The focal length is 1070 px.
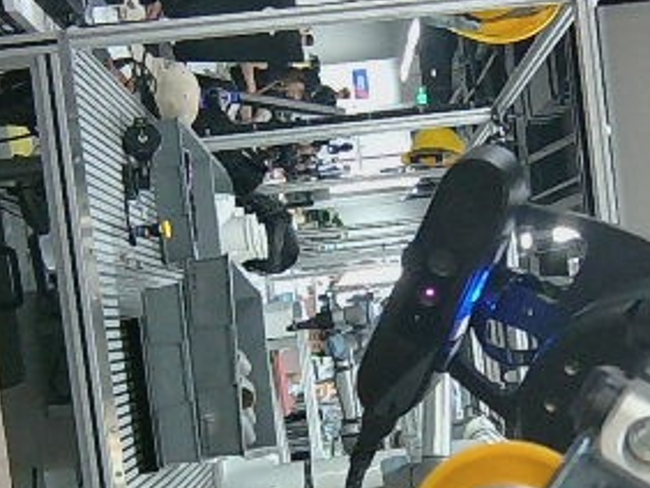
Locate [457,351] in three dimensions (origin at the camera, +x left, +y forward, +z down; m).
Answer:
(-0.042, 0.335, 0.034)

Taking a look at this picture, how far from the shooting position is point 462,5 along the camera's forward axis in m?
1.910

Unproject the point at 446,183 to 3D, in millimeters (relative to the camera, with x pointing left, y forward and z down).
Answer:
(-36, 322, -18)

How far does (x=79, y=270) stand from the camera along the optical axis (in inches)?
72.05

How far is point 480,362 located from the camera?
0.358m

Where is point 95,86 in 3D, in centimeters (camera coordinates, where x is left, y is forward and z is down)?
(42.2, 206.0, -28.8)

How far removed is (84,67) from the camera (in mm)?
1992

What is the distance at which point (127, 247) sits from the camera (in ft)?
6.910

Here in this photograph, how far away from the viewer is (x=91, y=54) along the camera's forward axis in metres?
2.067

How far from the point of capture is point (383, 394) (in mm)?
339

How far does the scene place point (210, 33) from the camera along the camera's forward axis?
190.0cm

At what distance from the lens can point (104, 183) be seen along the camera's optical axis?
203.8cm
